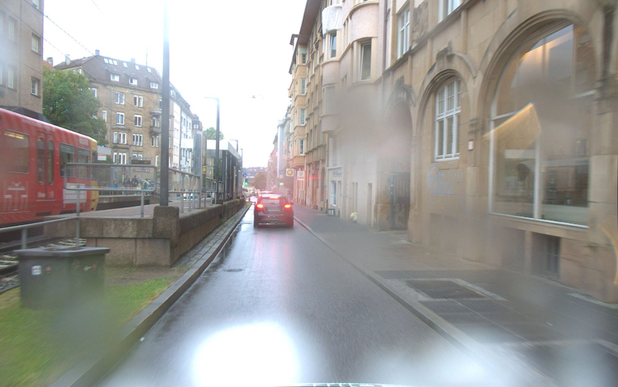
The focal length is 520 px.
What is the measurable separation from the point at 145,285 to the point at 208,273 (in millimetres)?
2117

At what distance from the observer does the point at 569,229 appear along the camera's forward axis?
8.30m

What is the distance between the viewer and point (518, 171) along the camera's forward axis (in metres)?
10.8

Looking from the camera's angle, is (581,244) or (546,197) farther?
(546,197)

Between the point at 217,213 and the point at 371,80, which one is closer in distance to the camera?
the point at 217,213

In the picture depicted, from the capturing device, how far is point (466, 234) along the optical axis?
11.7m

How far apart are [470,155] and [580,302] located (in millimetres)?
4971

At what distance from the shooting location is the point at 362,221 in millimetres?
24622

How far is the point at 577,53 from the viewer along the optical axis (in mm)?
8349

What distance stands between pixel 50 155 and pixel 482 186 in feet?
43.9

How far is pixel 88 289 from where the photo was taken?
21.3 ft

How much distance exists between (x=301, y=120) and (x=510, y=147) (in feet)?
156

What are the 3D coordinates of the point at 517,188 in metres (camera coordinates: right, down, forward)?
(4.26, -0.05, 10.86)

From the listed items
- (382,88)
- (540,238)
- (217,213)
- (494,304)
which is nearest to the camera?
(494,304)

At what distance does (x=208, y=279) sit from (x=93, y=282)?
3.10m

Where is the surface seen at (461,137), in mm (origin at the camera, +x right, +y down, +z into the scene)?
(3575, -1210, 12603)

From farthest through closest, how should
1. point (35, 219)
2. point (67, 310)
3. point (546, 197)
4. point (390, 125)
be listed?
point (390, 125)
point (35, 219)
point (546, 197)
point (67, 310)

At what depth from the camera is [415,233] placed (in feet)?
51.0

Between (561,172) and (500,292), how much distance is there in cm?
413

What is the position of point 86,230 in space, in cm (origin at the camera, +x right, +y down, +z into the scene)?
(-405, 67, 924)

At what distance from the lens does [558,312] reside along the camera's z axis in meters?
6.54

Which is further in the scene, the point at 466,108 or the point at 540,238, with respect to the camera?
the point at 466,108

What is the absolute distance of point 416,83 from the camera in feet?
53.6
